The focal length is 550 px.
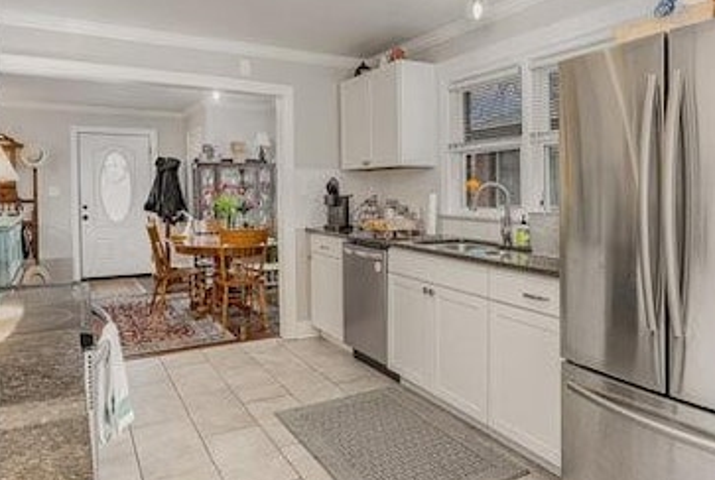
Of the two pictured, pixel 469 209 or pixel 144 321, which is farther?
pixel 144 321

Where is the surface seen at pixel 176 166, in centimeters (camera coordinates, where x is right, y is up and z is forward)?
(-211, 90, 667)

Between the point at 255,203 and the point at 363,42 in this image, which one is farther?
the point at 255,203

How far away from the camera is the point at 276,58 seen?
14.6 feet

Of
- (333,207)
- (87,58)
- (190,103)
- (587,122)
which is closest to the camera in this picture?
(587,122)

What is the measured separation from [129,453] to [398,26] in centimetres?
308

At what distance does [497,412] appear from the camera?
2699 millimetres

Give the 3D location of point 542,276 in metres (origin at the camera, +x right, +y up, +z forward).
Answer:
(0.80, -0.15, 2.34)

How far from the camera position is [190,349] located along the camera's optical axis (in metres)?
4.51

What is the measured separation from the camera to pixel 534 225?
2894mm

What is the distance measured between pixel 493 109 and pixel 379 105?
92cm

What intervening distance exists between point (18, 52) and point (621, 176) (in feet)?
12.3

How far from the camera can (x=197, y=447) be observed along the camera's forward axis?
9.44 feet

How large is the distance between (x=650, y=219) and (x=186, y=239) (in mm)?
4811

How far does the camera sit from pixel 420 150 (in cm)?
399

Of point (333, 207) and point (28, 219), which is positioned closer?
point (333, 207)

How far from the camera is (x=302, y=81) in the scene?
4.60 meters

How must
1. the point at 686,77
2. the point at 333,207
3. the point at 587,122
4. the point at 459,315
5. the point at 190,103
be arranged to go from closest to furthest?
the point at 686,77, the point at 587,122, the point at 459,315, the point at 333,207, the point at 190,103

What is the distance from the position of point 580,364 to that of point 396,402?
1630 millimetres

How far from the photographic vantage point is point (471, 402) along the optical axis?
2.88m

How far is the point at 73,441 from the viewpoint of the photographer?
86 centimetres

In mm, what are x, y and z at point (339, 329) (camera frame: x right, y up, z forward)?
(-114, -649, 4280)

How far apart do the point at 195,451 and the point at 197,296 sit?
10.6 feet
